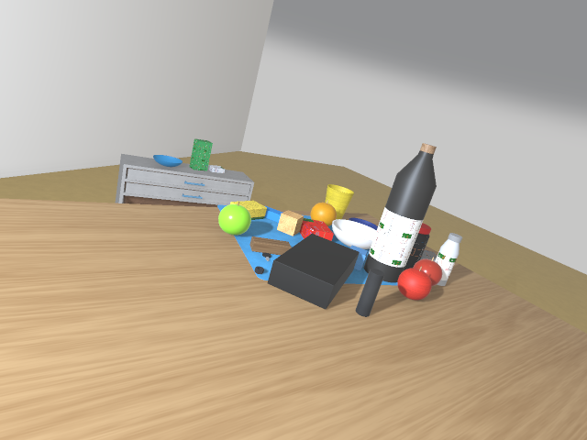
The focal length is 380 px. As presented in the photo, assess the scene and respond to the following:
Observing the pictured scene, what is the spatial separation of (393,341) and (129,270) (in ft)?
1.49

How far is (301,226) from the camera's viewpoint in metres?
1.01

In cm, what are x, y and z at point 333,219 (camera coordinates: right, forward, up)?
(11.5, 108.5, 0.1)

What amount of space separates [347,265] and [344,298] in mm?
66

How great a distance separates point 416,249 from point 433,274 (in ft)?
0.28

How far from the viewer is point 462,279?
1008mm

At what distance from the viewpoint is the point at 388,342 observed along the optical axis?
2.044 feet

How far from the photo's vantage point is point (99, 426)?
0.36 m

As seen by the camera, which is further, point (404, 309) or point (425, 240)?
point (425, 240)

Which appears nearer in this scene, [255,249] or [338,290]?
[338,290]

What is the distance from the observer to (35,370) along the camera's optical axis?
395 millimetres

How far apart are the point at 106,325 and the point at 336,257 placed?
1.458 feet

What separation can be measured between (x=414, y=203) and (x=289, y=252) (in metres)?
0.29

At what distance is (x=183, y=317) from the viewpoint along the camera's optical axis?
0.54m

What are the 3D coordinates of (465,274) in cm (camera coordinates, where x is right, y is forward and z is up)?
(47.8, 104.9, -15.2)

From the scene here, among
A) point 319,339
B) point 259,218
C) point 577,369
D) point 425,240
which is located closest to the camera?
point 319,339

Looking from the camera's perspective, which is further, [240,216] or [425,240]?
[425,240]

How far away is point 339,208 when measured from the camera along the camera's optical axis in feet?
3.91

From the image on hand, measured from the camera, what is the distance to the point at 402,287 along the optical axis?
787 millimetres

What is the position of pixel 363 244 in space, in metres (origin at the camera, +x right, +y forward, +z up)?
(0.180, 0.967, -0.062)

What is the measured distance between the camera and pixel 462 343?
68.5cm

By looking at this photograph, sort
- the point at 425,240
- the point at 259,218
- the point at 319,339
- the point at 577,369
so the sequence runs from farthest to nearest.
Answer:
1. the point at 259,218
2. the point at 425,240
3. the point at 577,369
4. the point at 319,339

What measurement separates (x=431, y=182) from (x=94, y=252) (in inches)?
25.97
